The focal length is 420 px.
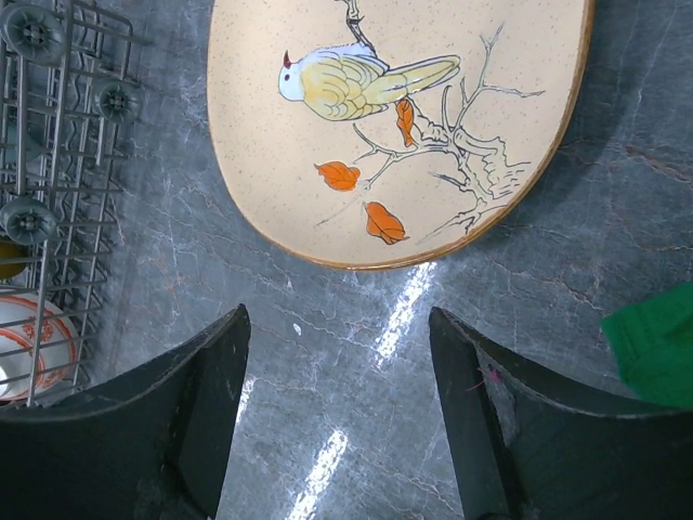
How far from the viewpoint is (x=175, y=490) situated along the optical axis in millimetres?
84

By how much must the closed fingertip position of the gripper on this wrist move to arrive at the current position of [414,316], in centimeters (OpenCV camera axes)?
(3.6, 0.7, 6.1)

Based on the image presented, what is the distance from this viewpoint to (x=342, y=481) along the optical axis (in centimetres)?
24.5

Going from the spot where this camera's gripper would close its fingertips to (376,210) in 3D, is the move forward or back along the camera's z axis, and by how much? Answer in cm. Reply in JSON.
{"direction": "forward", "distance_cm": 5.3}

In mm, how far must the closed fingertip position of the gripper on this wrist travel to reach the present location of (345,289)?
84

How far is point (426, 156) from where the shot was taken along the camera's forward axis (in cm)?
18.8

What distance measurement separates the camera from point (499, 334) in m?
0.186

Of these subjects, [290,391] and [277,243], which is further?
[290,391]

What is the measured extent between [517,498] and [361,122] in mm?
173

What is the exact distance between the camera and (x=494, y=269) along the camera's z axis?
18.5 cm

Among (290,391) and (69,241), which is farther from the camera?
(69,241)

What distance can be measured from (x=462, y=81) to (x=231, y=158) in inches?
5.27

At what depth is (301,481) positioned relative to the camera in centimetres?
26.5

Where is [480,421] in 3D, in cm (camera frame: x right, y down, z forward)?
(3.1, 3.7, 9.6)

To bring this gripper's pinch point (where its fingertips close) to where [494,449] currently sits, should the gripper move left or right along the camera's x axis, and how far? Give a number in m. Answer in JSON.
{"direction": "right", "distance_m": 0.033}

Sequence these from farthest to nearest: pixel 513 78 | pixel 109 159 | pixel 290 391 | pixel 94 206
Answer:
pixel 94 206 > pixel 109 159 > pixel 290 391 > pixel 513 78

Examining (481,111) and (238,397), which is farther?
(481,111)

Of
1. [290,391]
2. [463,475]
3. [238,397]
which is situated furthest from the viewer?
[290,391]

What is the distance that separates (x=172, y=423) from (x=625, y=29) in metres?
0.190

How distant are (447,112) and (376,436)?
0.168m

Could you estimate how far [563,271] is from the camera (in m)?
0.169

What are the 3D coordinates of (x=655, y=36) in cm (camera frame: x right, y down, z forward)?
(10.8, -7.8, 14.6)

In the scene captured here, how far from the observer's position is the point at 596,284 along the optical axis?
0.533ft

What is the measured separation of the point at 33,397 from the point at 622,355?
44.6 centimetres

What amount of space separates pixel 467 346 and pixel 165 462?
73 mm

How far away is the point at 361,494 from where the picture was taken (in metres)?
0.238

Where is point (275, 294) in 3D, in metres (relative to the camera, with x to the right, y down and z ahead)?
(-0.043, 0.021, 0.265)
